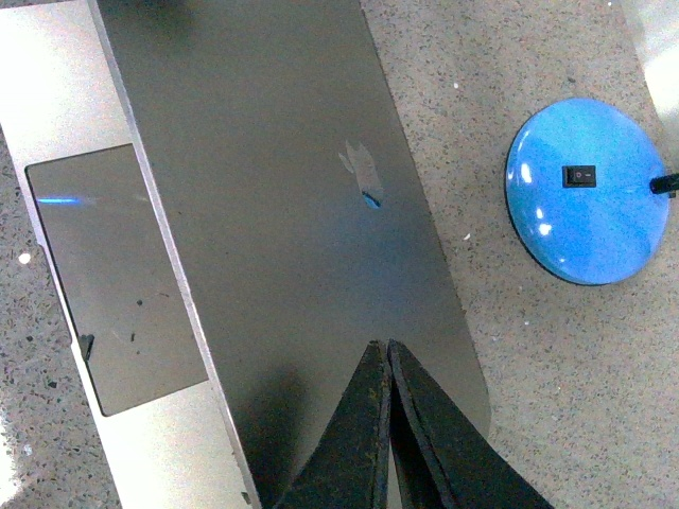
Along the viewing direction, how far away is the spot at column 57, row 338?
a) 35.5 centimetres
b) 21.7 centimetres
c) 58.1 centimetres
b)

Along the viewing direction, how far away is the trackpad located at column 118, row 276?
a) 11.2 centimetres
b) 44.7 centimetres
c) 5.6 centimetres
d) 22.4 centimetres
d)

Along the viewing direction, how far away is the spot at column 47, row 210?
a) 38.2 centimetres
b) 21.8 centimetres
b)

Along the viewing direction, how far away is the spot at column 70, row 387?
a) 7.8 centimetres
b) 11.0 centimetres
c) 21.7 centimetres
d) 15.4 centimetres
c)

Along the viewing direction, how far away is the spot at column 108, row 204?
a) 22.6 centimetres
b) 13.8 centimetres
a)

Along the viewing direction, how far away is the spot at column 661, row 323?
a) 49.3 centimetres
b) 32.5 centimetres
b)

